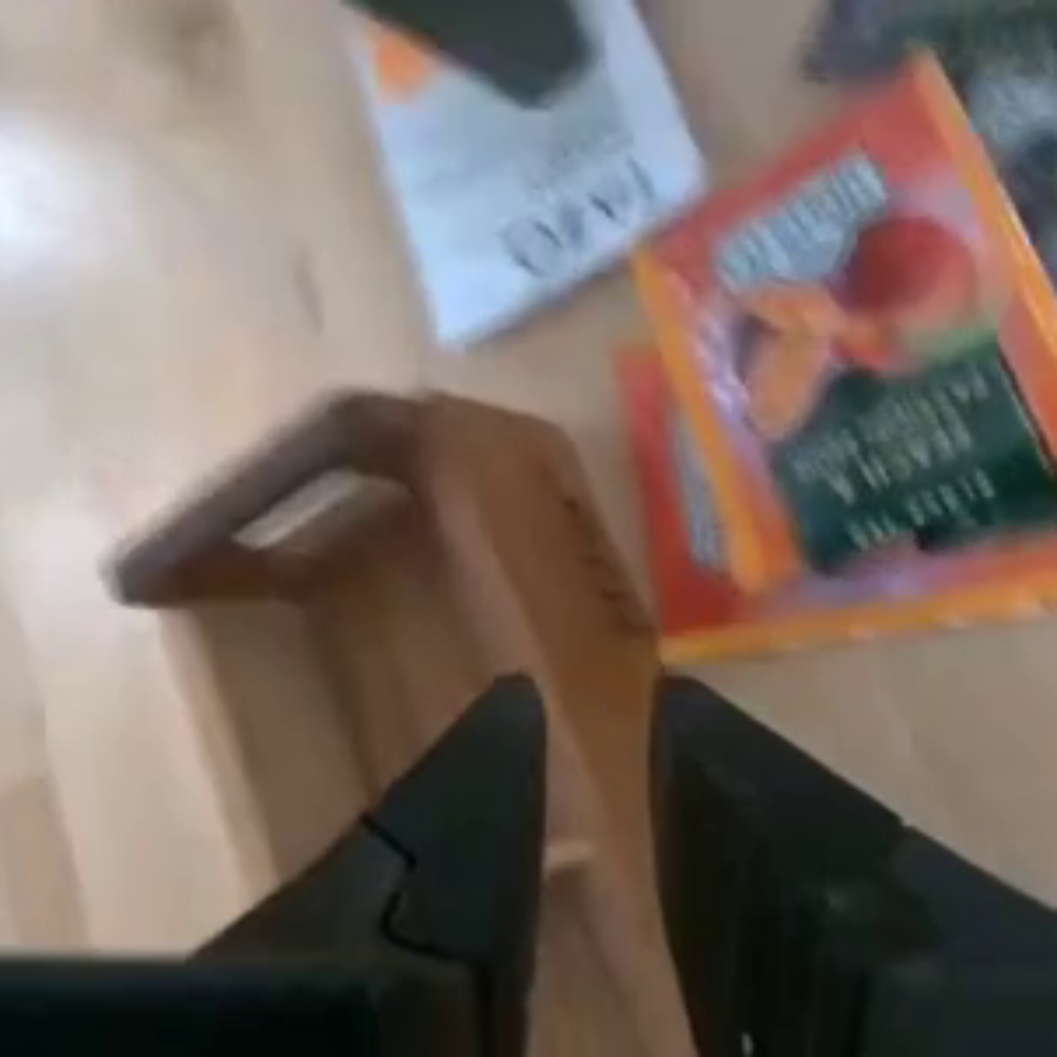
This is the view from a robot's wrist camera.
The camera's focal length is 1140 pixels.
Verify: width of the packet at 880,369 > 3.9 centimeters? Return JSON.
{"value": true}
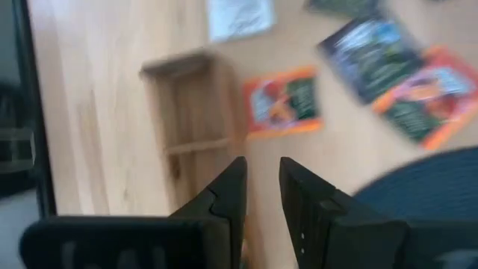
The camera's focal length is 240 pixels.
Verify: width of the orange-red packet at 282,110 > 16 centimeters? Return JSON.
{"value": false}
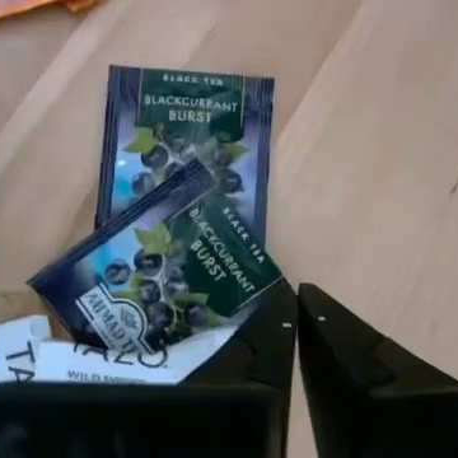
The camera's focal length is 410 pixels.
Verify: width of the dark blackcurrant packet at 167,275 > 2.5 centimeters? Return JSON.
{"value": true}
